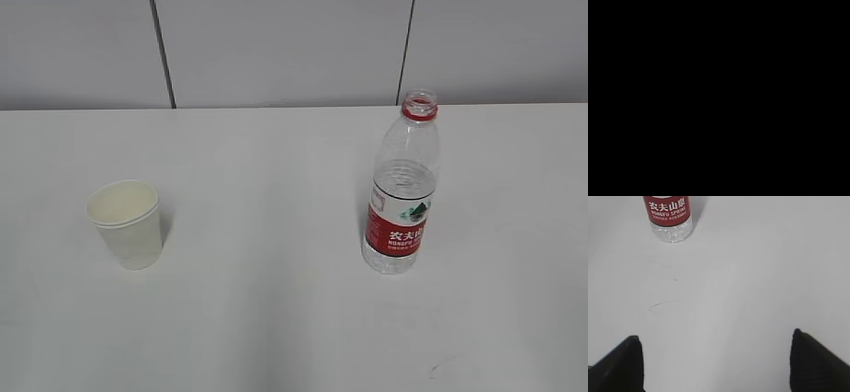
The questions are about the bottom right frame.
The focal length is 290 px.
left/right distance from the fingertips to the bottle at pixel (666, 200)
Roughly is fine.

The lateral move that lines the hand up with the bottle at pixel (666, 200) is 6 cm left.

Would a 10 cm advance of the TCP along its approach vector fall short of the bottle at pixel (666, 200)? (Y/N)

Y

